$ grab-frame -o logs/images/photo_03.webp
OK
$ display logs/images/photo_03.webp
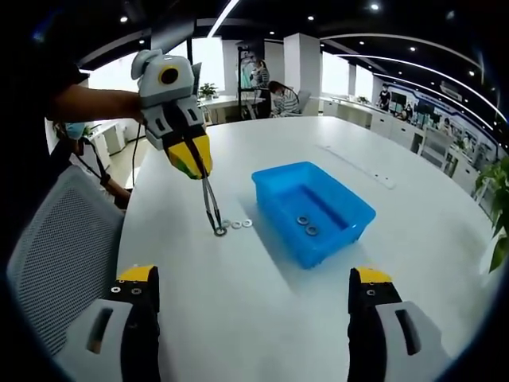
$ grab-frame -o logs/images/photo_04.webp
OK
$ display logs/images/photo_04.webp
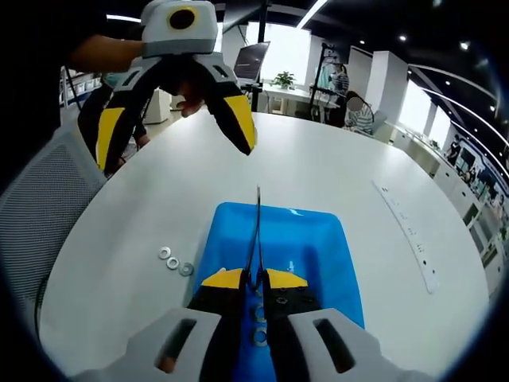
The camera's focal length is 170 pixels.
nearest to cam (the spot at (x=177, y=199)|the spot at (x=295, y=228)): the spot at (x=295, y=228)
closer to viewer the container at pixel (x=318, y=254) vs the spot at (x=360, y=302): the spot at (x=360, y=302)
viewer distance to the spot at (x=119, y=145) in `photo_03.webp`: 291.7 cm
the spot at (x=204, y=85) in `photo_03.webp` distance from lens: 267.1 cm
